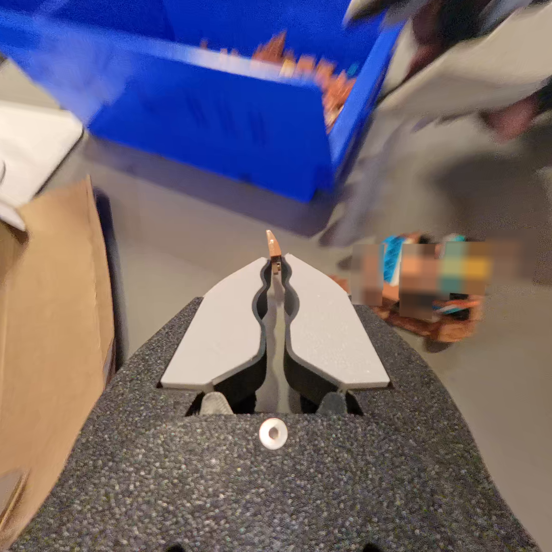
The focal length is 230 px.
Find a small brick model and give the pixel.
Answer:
[424, 301]

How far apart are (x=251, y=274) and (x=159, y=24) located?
1.243ft

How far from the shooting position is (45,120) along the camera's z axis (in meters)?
0.269

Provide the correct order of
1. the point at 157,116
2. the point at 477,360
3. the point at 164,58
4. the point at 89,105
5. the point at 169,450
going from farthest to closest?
1. the point at 89,105
2. the point at 157,116
3. the point at 477,360
4. the point at 164,58
5. the point at 169,450

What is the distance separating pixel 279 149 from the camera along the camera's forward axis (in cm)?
15.7

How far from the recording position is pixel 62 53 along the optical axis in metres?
0.158

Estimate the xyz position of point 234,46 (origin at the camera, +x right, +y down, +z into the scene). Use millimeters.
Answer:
(-52, -287, 289)

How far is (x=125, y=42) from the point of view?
13.0 centimetres

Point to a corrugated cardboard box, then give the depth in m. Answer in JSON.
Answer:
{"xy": [51, 298], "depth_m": 0.187}

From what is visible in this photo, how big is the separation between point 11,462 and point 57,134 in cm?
30.7

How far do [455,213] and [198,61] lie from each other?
0.689 ft

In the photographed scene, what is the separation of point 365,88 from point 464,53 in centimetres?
11.5

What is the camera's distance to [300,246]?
0.192 metres

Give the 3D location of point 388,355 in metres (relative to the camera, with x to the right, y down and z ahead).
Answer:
(0.035, 0.024, 0.071)

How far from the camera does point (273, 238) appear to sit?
13.7 centimetres

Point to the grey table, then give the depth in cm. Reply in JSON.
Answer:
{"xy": [185, 239], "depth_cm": 20.3}

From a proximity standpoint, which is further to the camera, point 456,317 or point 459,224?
point 459,224

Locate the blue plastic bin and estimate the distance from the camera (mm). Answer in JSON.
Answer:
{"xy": [209, 125], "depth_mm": 165}

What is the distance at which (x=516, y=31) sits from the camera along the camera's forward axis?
7.8 cm

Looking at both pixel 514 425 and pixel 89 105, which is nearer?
pixel 514 425

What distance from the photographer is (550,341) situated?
15.3 cm
